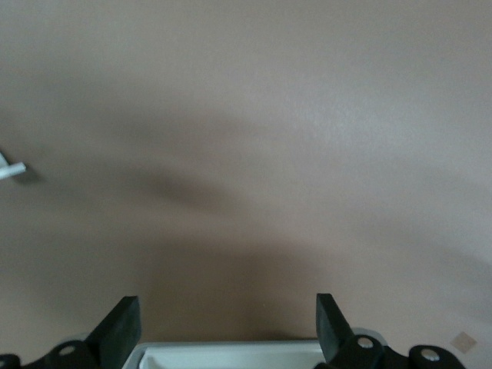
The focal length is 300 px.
the white curved clip at [8, 171] fingertip range: 10.9 in
